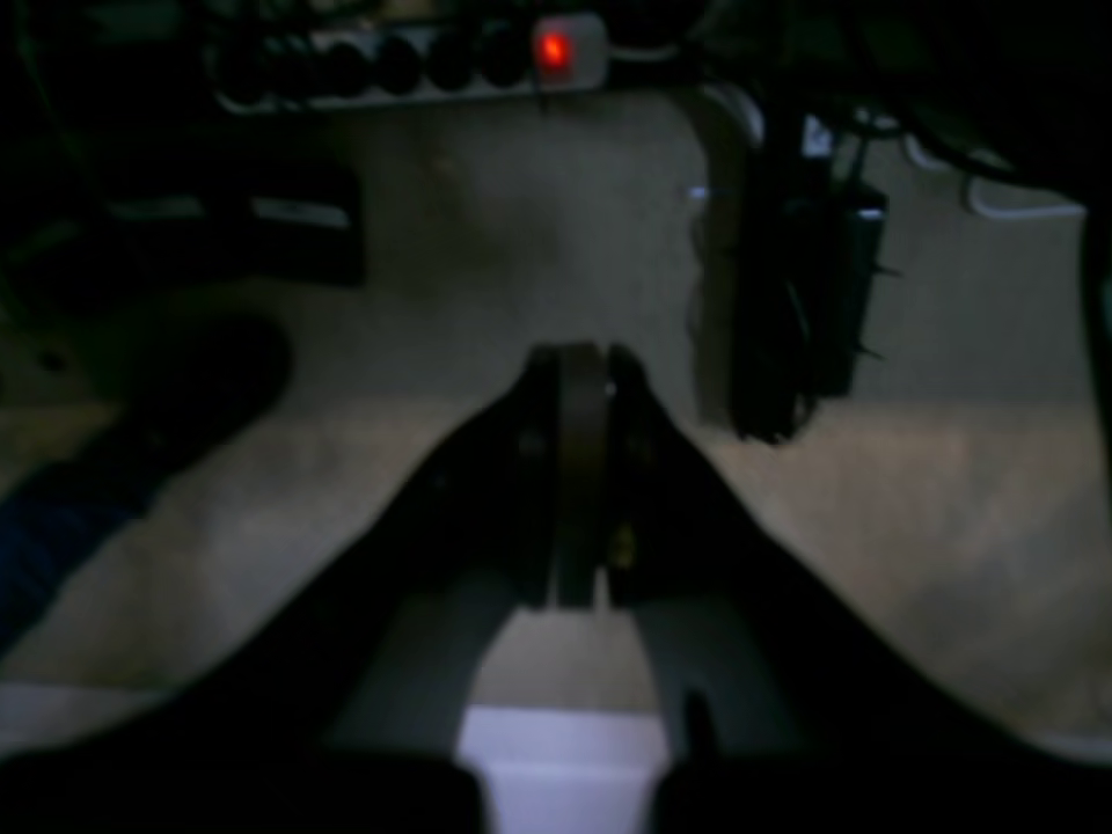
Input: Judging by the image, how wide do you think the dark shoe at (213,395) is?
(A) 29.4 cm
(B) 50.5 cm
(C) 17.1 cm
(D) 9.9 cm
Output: (D)
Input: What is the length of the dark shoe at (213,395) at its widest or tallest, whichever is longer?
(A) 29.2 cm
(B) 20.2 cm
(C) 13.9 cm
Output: (B)
